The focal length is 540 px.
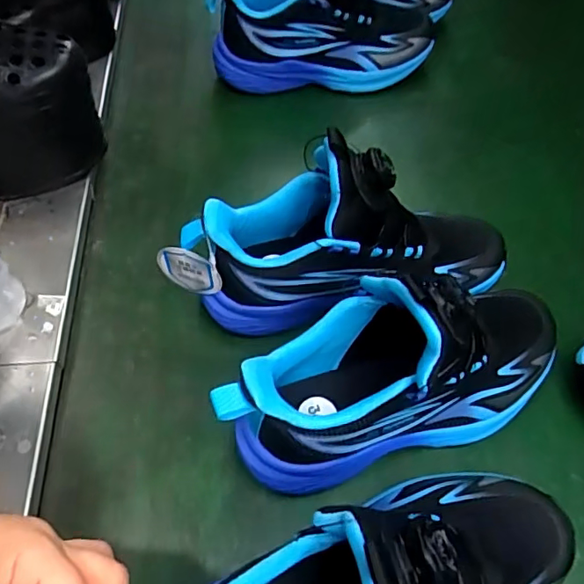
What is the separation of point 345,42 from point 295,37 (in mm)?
52

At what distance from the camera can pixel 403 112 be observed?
564 millimetres

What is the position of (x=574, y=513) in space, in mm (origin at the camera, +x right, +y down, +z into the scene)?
(184, 144, 352)

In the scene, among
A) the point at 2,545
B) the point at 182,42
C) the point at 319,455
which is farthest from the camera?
the point at 182,42

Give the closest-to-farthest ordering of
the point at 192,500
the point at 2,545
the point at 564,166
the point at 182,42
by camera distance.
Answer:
the point at 2,545 → the point at 192,500 → the point at 564,166 → the point at 182,42

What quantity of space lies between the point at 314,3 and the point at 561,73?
10.41 inches

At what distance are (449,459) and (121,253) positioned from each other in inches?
12.18

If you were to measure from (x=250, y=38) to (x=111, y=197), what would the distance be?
212mm

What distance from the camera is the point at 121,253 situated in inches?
18.35

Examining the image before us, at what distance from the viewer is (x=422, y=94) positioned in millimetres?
578

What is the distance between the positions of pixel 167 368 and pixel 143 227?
14.6 centimetres

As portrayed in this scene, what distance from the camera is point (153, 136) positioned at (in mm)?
553

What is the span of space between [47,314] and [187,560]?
206 mm

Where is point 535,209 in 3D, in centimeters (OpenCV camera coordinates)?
(23.2, -7.9, 51.7)

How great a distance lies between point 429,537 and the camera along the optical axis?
21.9 centimetres

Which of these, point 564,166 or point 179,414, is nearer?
point 179,414

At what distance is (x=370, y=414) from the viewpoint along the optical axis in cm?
30.0

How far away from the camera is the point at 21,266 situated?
440 millimetres

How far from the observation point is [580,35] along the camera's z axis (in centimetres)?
54.9

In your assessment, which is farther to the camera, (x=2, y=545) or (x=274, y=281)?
(x=274, y=281)

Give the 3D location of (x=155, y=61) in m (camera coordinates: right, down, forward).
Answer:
(-0.157, -0.266, 0.623)

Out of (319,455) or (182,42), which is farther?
(182,42)

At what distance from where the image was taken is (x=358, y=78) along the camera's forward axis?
1.887ft
